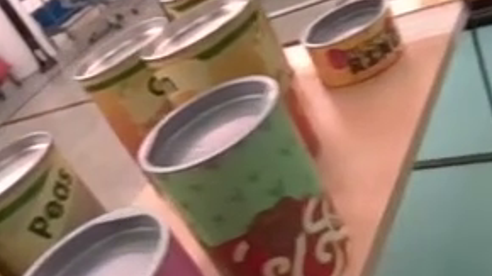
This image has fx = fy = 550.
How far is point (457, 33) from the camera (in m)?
0.373
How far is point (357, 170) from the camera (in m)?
0.297
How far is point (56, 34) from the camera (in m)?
5.422
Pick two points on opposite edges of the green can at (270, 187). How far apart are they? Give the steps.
Actual size ≈ 5.6 cm
Endpoints: (189, 224), (315, 168)
Size in the image = sqrt((315 - 189)^2 + (224 - 168)^2) = 138 px
